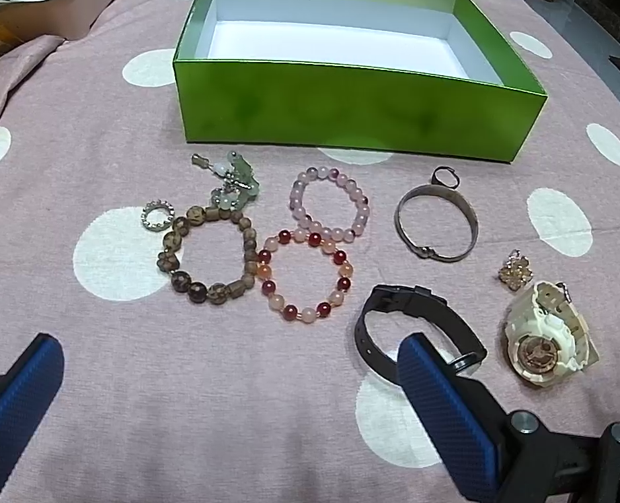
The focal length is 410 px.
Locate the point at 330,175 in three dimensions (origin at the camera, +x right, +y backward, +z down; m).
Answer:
(0.015, -0.279, -0.052)

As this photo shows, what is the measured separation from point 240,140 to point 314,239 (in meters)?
0.098

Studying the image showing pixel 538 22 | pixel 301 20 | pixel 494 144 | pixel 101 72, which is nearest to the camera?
pixel 494 144

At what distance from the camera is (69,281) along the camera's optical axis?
0.215 metres

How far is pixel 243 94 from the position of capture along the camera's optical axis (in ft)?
0.822

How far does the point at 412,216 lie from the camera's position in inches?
10.75

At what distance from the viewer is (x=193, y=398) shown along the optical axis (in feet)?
0.635

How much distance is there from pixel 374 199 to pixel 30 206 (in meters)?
0.245

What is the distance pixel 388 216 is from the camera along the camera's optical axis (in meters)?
0.271

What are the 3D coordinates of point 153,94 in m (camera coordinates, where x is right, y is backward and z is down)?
(-0.132, -0.313, -0.136)

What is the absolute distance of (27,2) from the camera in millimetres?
288

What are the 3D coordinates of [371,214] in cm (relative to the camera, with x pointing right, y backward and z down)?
(4.2, -27.0, -2.4)

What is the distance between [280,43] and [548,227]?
0.992 ft

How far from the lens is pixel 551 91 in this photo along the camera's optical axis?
401 mm

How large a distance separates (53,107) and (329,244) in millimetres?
274

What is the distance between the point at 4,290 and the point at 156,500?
0.161 meters

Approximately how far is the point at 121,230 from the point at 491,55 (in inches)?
13.96

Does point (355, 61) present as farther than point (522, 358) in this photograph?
Yes

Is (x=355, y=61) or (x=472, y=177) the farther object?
(x=355, y=61)

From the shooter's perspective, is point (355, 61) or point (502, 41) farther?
point (355, 61)

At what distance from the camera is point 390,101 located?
26.0 centimetres

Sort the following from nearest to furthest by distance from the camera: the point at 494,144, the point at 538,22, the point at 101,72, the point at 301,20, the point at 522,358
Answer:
1. the point at 522,358
2. the point at 494,144
3. the point at 101,72
4. the point at 301,20
5. the point at 538,22

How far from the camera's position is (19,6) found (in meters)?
0.288
